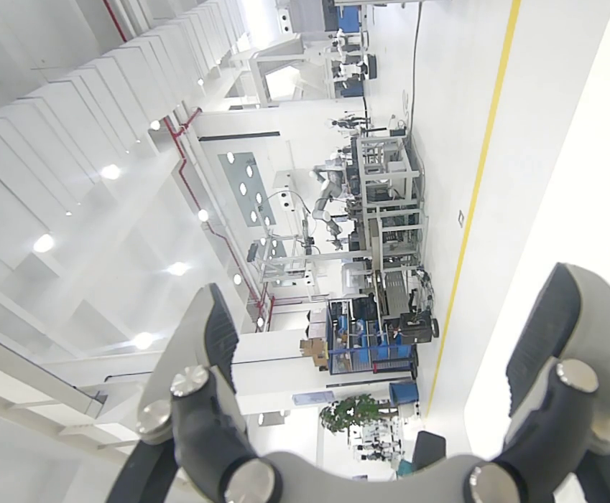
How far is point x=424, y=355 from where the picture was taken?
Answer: approx. 4.65 m
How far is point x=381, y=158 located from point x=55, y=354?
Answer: approx. 4.99 m
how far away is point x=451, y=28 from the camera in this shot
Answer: approx. 2.52 m
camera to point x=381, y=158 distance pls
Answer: approx. 4.09 m
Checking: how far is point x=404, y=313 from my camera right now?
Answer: approx. 4.23 m
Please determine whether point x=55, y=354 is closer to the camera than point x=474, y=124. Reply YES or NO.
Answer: NO
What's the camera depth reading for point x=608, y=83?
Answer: approx. 0.23 m
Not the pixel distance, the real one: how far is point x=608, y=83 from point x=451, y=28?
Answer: approx. 3.02 m
